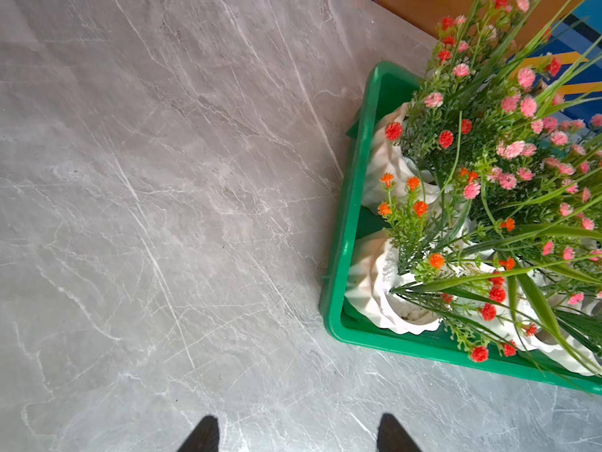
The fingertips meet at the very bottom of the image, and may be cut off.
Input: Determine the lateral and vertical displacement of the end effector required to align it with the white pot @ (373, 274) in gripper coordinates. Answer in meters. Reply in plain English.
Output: It's 0.059m to the right and 0.031m down in the gripper's frame.
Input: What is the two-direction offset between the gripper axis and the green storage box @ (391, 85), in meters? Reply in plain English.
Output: Just 0.088m to the right and 0.100m up.
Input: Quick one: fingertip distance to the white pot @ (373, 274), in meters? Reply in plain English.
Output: Close to 0.166m.
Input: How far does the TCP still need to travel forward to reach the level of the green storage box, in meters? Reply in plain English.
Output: Roughly 0.272m ahead of the tips.
